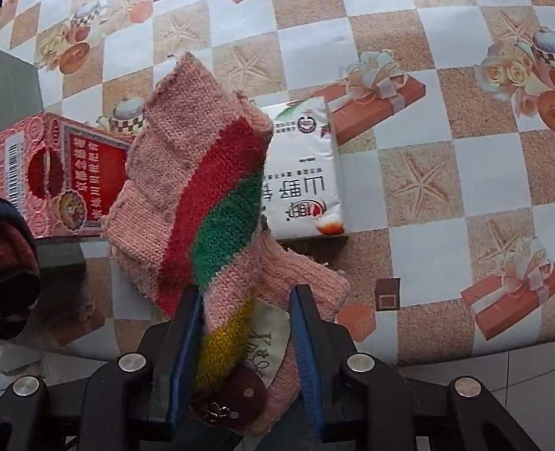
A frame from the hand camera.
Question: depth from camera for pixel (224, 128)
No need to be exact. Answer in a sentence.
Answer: The depth of pixel (224, 128) is 102 mm.

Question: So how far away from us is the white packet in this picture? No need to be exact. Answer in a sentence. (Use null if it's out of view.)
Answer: The z-distance from the camera to the white packet is 225 mm.

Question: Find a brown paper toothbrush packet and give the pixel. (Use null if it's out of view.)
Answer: null

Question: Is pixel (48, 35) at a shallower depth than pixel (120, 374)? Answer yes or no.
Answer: no

